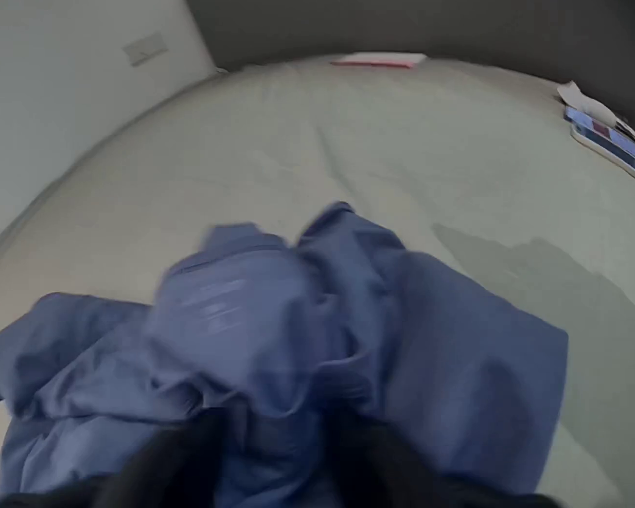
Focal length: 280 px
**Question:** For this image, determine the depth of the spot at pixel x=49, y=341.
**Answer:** 17 cm

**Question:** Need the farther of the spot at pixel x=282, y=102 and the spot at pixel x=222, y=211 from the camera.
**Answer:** the spot at pixel x=282, y=102

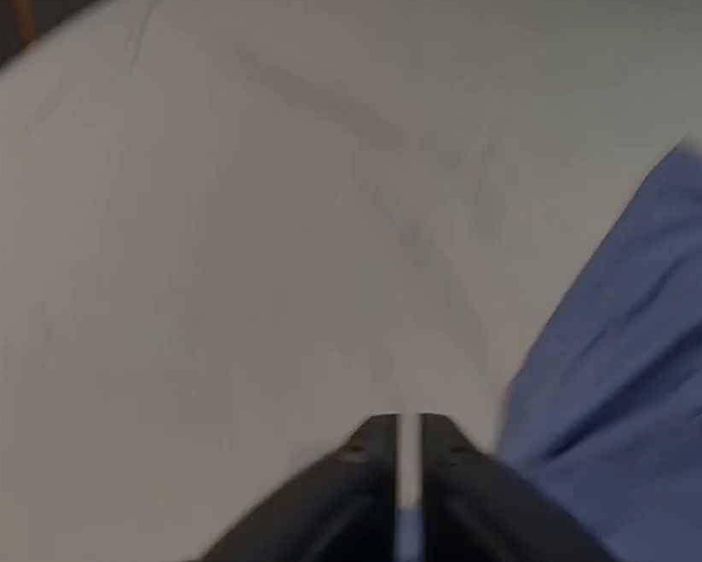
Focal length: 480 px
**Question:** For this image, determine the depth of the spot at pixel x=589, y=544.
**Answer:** 6 cm

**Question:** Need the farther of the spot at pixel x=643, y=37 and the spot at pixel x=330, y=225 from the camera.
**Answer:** the spot at pixel x=643, y=37

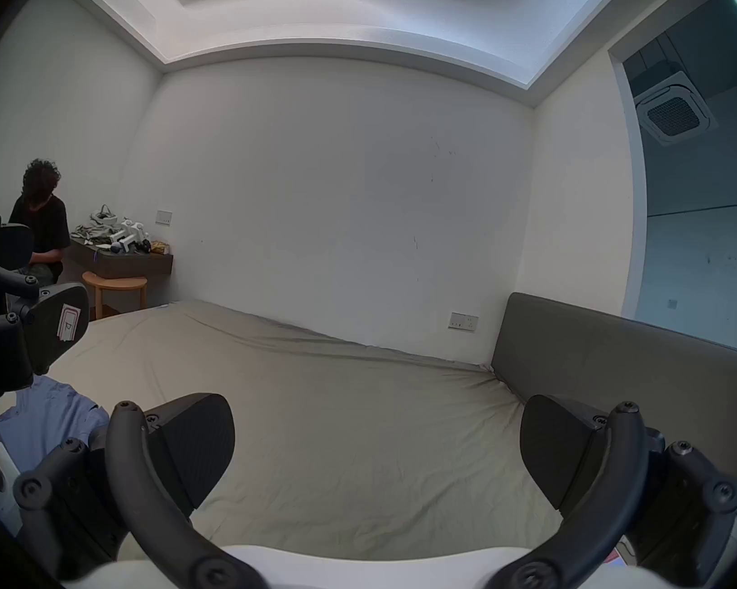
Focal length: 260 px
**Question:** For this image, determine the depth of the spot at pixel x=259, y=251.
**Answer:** 147 cm

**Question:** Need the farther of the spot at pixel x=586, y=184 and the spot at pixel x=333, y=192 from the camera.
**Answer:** the spot at pixel x=333, y=192

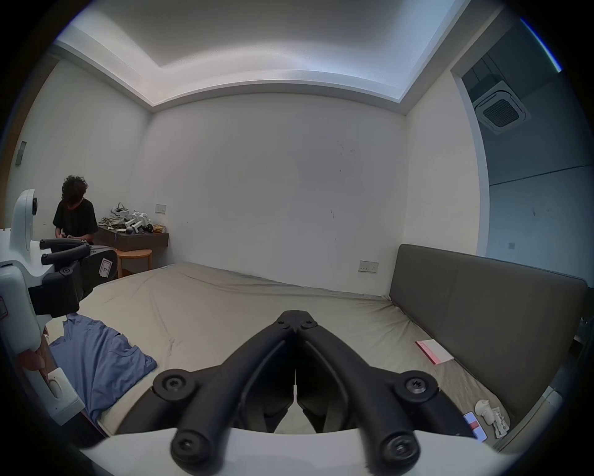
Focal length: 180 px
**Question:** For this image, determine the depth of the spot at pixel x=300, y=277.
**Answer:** 148 cm

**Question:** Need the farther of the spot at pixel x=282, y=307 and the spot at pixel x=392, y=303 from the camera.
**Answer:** the spot at pixel x=392, y=303

